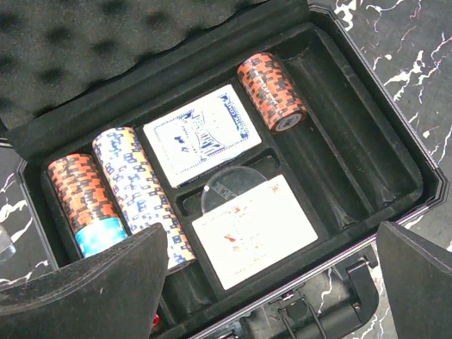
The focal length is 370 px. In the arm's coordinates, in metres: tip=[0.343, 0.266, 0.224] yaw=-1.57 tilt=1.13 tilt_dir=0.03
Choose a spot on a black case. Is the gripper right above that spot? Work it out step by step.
Black case: at (354, 163)
Spot straight below the gripper: (285, 256)
Offset right in the image ≈ 0.065 m
Offset up in the image ≈ 0.087 m
Image right, in the arm's axes = (cos(yaw), sin(yaw)) = (cos(-1.57), sin(-1.57)) = (0.001, -1.000)
Image up, in the arm's axes = (-sin(yaw), cos(yaw)) = (1.000, 0.001)
Move = offset right · image right + offset up · image up = 0.065 · (0.001, -1.000) + 0.087 · (1.000, 0.001) = (0.087, -0.065) m
Target = tip + move = (0.343, 0.266) + (0.087, -0.065) = (0.430, 0.201) m
Distance to move = √(0.087² + (-0.065)²) = 0.109 m
Lined up (within 0.02 m)? 0.109 ≥ 0.02, so no
